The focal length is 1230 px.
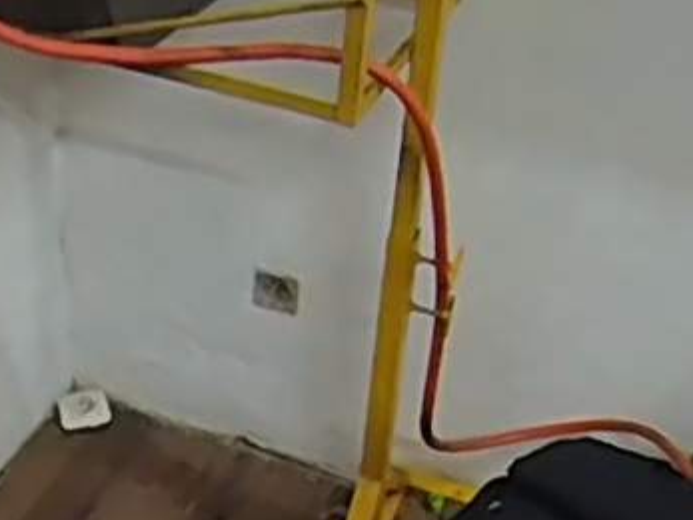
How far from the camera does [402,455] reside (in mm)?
1967

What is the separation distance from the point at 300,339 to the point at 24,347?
1.427 ft

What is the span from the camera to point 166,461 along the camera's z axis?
84.54 inches

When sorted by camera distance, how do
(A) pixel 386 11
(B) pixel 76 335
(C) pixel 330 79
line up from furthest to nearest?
(B) pixel 76 335 > (A) pixel 386 11 > (C) pixel 330 79

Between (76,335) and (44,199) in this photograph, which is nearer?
(44,199)

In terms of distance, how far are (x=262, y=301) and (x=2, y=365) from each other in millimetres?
409

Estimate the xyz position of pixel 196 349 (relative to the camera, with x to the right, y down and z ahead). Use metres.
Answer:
(-0.250, 0.148, 2.069)

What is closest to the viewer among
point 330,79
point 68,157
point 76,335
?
point 330,79

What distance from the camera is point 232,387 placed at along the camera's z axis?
6.835 ft

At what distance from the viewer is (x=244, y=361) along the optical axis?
6.707 ft

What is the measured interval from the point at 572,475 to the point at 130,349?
115.3 cm

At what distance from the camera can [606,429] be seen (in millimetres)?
1833

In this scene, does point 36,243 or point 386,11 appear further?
point 36,243

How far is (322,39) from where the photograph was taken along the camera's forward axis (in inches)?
47.52

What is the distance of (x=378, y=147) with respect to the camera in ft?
5.200

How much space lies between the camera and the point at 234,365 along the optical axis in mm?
2056

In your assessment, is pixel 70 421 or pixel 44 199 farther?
pixel 70 421

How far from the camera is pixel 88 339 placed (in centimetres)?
212.0

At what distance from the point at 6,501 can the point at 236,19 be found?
1.051 meters

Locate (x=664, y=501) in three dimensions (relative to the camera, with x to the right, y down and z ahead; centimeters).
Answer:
(28.2, 21.4, 109.3)

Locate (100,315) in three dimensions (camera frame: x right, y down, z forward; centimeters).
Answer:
(-41.3, 9.2, 208.8)

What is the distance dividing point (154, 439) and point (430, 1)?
3.675ft

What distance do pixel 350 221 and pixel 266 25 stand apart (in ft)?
1.819
